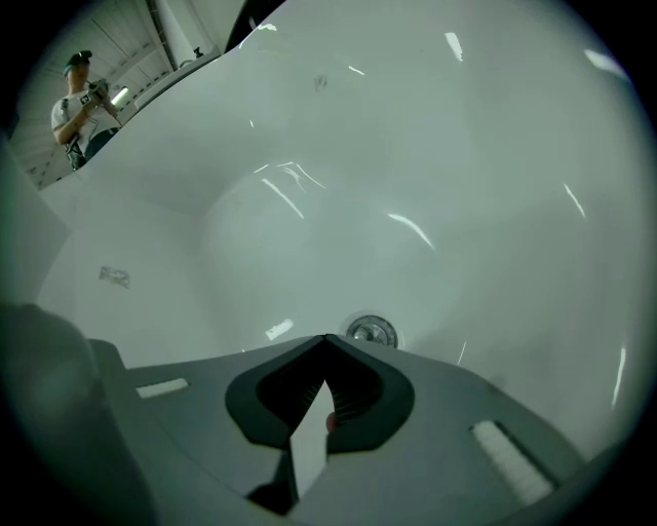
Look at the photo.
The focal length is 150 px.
The surface at (199, 203) sits 0.49 m from the camera.
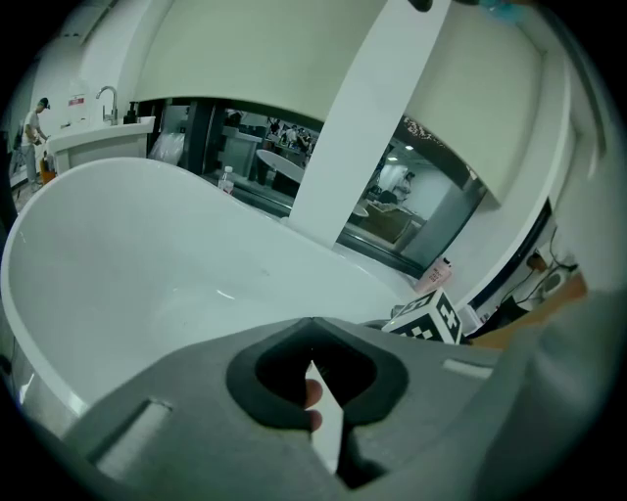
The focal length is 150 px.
The surface at (211, 160) sits 0.82 m from the camera.
